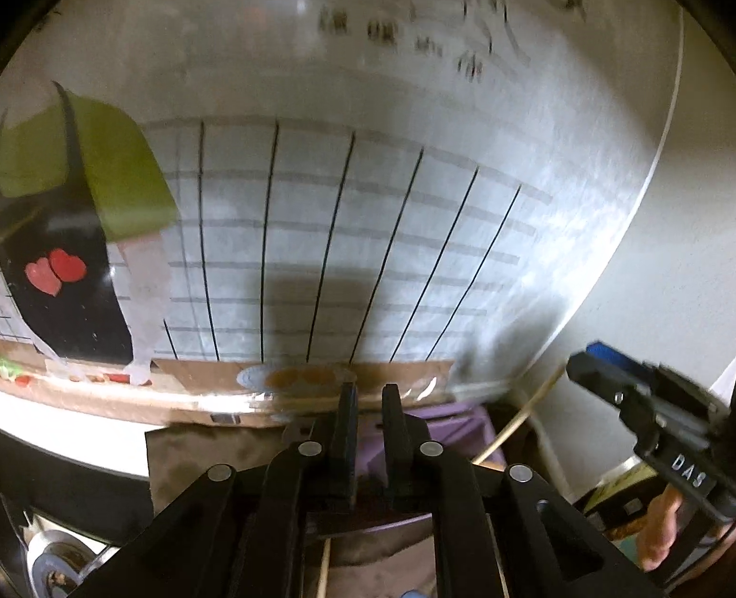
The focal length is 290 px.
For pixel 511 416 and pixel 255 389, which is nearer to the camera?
pixel 255 389

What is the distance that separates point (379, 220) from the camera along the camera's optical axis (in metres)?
0.180

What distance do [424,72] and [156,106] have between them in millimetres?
143

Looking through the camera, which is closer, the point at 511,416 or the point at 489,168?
the point at 489,168

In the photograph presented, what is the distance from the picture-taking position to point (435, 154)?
15.6 cm

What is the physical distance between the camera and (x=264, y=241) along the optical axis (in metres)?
0.171

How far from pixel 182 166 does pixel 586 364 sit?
24.5 cm

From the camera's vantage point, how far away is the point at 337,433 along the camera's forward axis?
0.086 metres

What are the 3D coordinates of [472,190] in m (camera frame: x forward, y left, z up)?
(0.177, -0.069, 0.072)

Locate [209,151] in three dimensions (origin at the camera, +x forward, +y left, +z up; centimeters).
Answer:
(12.6, 8.4, 8.0)

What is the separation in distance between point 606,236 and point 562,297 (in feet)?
0.295

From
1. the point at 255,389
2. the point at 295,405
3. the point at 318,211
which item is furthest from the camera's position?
the point at 295,405

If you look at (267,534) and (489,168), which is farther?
(489,168)

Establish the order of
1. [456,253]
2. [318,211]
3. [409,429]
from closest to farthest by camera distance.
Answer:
[409,429] < [318,211] < [456,253]

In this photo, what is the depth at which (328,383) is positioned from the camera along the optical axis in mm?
286

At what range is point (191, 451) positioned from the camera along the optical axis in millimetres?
235

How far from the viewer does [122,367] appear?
20.8cm

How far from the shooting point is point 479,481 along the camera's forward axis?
0.066 metres

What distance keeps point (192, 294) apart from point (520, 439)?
387mm

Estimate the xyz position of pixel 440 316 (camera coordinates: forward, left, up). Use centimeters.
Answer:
(25.5, -6.4, -1.5)

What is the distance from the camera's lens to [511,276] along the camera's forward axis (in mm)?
241

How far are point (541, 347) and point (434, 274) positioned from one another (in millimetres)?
239

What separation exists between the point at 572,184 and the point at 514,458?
1.040 feet
